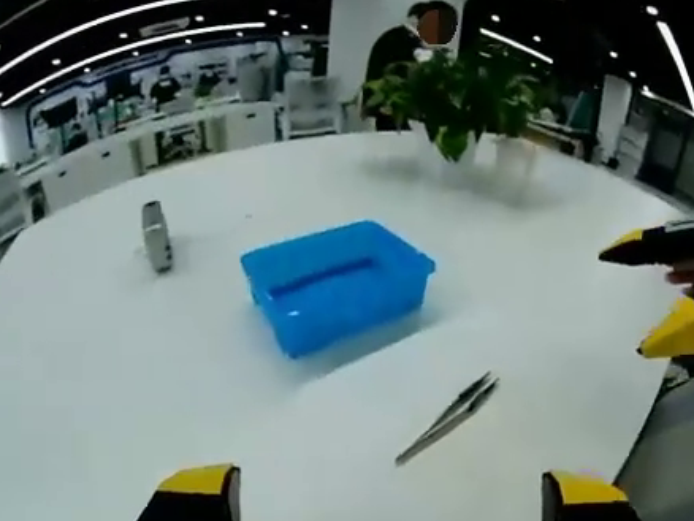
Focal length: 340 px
**Question:** The tweezers at 449,418 or the blue container at 335,285: which one is farther away from the camera?
**Answer:** blue container

**Question:** The surface at 336,26 or the surface at 534,265: which one is farther away from the camera?
**Answer:** surface at 336,26

**Question:** The surface at 160,315 or the surface at 159,352: which one is farther away from the camera?
**Answer:** surface at 160,315

